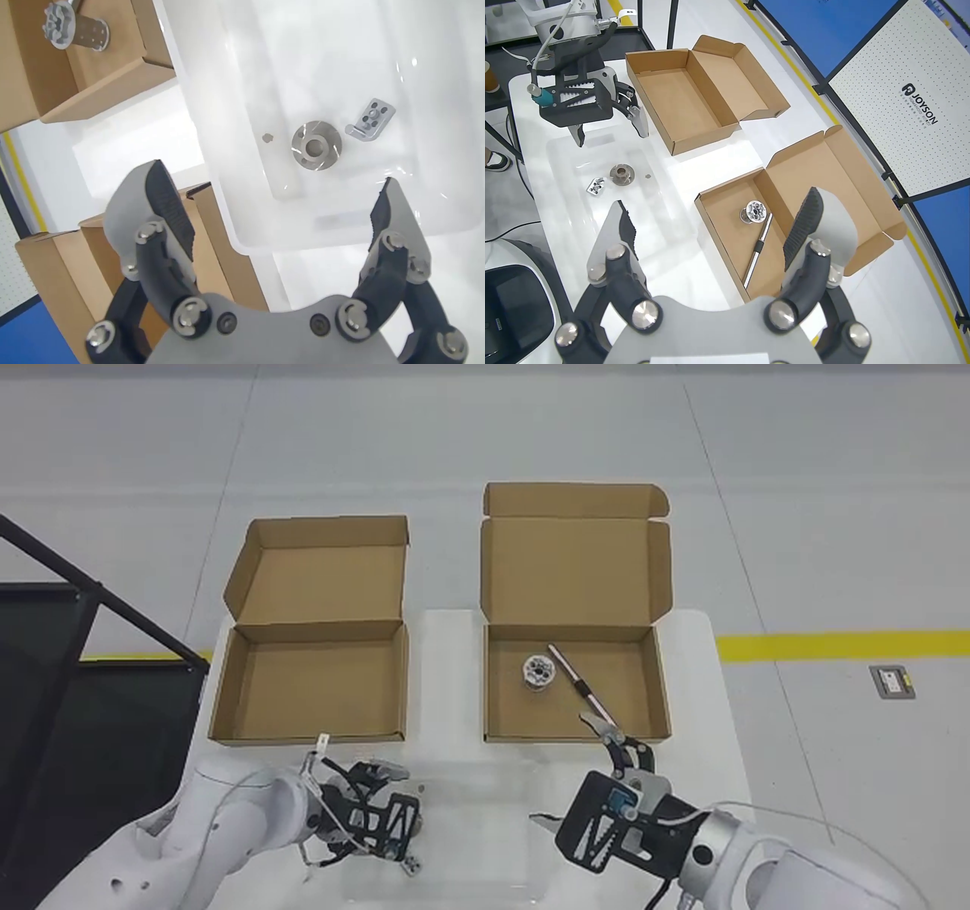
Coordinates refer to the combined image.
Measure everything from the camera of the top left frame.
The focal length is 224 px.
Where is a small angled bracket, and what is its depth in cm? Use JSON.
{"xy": [371, 119], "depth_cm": 22.5}
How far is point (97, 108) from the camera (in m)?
0.30
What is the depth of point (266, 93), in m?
0.25
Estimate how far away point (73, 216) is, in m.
1.04
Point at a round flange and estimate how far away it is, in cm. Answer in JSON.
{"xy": [315, 146], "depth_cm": 24.3}
